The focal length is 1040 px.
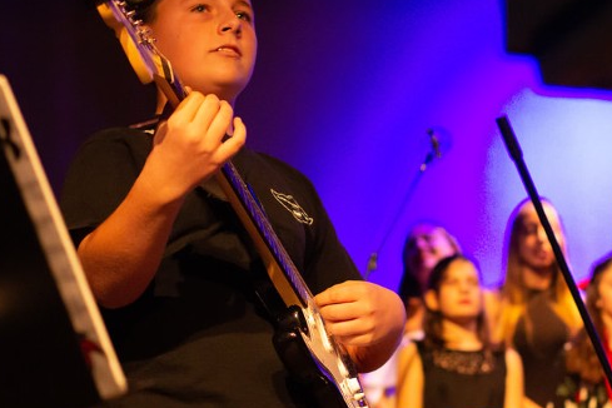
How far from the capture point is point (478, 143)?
565 cm

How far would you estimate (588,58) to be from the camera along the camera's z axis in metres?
5.76

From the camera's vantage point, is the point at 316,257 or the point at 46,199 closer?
the point at 46,199

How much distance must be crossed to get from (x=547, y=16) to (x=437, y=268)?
1.70 meters

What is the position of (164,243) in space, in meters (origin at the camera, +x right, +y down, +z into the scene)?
(-0.21, 0.06, 1.56)

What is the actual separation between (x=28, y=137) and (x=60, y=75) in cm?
310

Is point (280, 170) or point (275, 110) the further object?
point (275, 110)

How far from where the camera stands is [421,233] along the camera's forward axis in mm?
5374

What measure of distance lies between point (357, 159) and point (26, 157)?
4100 millimetres

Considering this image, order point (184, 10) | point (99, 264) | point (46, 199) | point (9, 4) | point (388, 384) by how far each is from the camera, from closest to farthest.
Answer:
point (46, 199), point (99, 264), point (184, 10), point (9, 4), point (388, 384)

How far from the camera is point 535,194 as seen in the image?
2.36 m

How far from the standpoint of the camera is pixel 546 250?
5.21 meters

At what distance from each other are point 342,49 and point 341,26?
12 cm

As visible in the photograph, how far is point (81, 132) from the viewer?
14.0ft

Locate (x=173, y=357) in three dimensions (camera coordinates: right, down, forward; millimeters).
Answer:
(-209, 242, 1656)

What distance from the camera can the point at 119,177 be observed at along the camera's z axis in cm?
177

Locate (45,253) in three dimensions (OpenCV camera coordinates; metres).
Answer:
(-0.30, 0.06, 1.21)

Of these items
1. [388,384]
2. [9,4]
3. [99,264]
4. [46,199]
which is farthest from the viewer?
[388,384]

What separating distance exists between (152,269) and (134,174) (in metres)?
0.27

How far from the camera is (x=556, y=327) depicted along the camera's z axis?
16.4 feet

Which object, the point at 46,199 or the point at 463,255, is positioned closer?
the point at 46,199

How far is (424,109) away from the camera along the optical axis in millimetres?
5489

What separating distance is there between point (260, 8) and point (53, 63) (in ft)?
4.15
